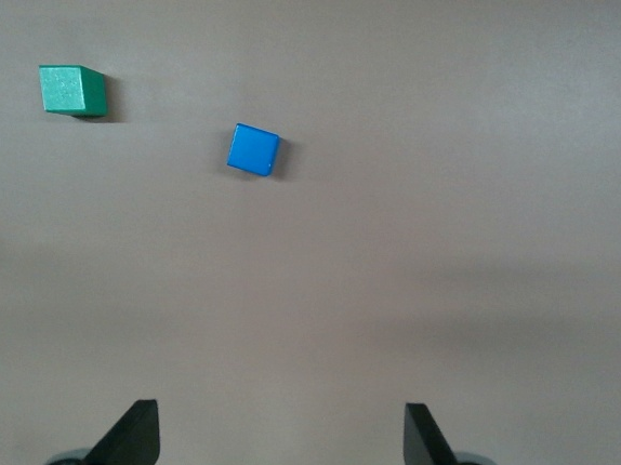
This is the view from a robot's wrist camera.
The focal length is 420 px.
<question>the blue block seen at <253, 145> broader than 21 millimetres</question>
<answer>Yes</answer>
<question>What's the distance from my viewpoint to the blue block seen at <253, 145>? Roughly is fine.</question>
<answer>19 inches</answer>
